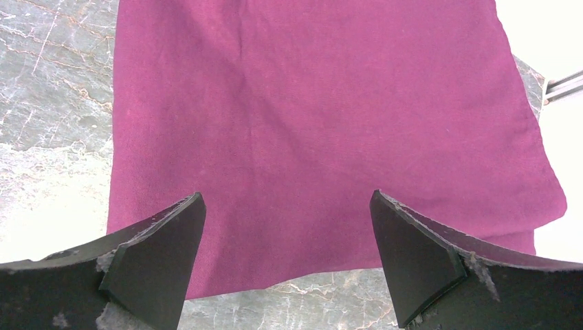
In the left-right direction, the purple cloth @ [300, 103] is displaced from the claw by 0.011m right.
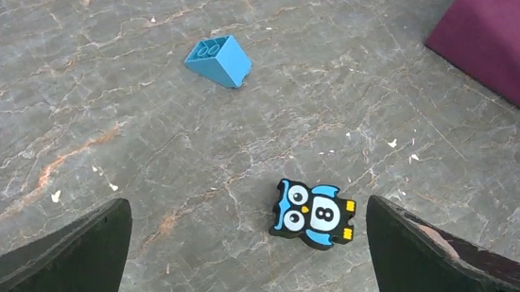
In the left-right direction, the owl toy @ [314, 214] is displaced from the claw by 0.055m right.
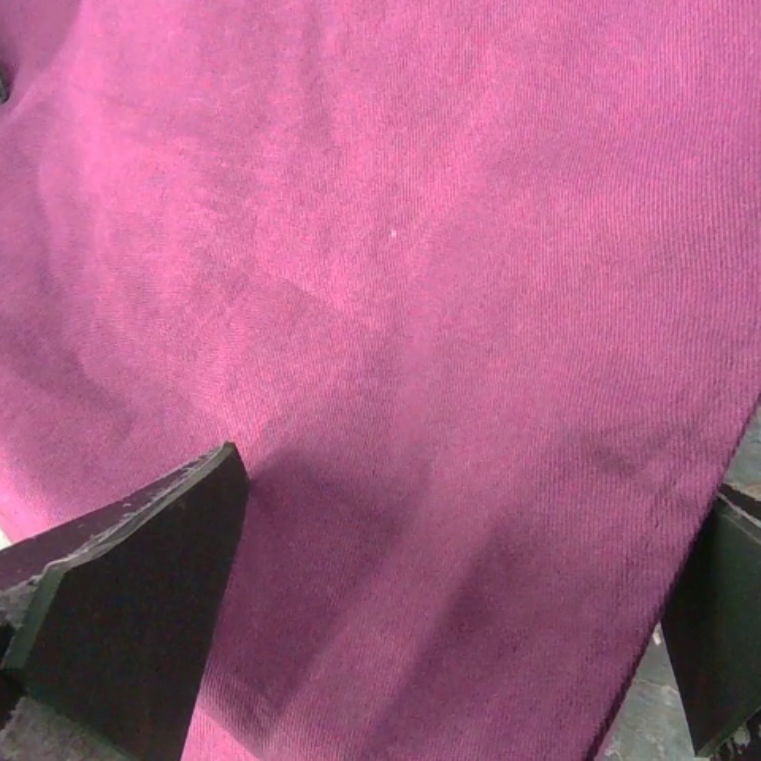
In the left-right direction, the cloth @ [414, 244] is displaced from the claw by 0.004m left.
